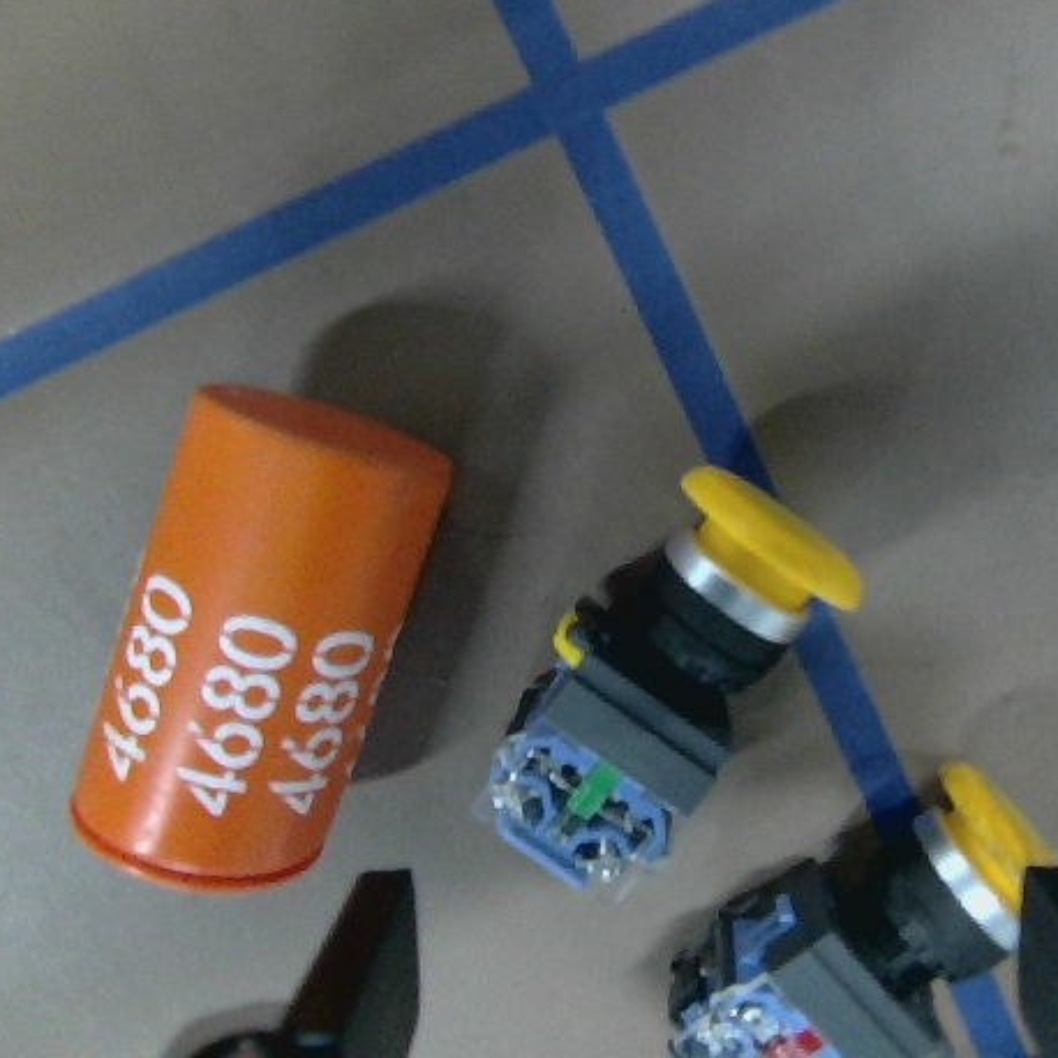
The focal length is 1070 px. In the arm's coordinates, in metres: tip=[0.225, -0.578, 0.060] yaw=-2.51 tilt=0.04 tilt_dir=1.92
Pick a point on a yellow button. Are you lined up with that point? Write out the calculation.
Yellow button: pixel (673, 677)
Going straight down, the gripper lands at: (715, 809)
Error right in the image ≈ -0.007 m
Error up in the image ≈ 0.024 m
Image right, in the arm's axes = (cos(yaw), sin(yaw)) = (cos(-2.51), sin(-2.51)) = (-0.807, -0.590)
Image up, in the arm's axes = (-sin(yaw), cos(yaw)) = (0.590, -0.807)
Move = error right · image right + error up · image up = -0.007 · (-0.807, -0.590) + 0.024 · (0.590, -0.807) = (0.020, -0.015) m
Goal = tip + move = (0.225, -0.578) + (0.020, -0.015) = (0.245, -0.593) m
Length of the move = √(0.020² + (-0.015)²) = 0.025 m
Lined up (within 0.02 m)? 0.025 ≥ 0.02, so no
